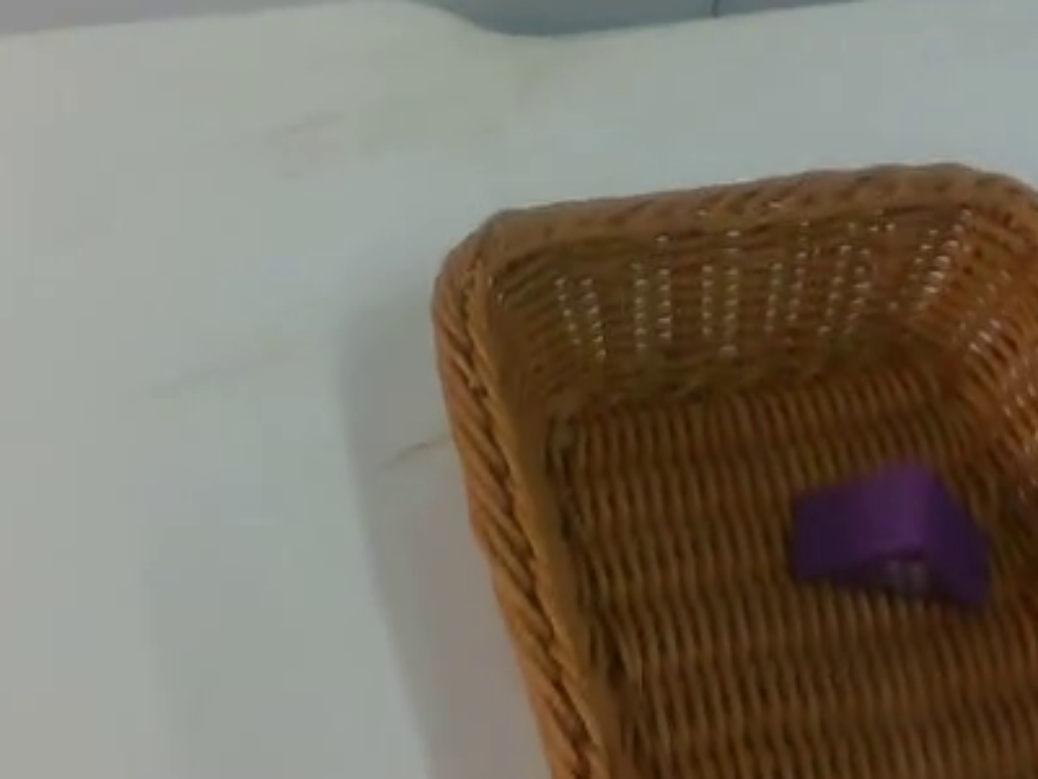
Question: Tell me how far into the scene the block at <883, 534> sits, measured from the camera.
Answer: 46.3 cm, roughly.

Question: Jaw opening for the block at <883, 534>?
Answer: Looks like 3.9 cm.

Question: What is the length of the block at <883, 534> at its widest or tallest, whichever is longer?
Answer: 6.3 cm or so.

